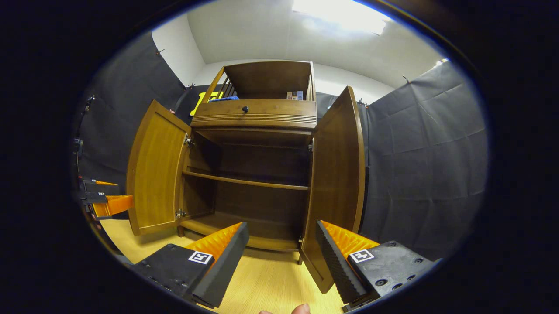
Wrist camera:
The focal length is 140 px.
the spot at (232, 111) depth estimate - 0.55m
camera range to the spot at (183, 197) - 0.49m
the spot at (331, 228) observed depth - 0.12m
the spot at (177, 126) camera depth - 0.43m
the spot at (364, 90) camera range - 1.78m
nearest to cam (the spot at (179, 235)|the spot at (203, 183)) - the spot at (179, 235)
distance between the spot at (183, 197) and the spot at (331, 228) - 0.62m
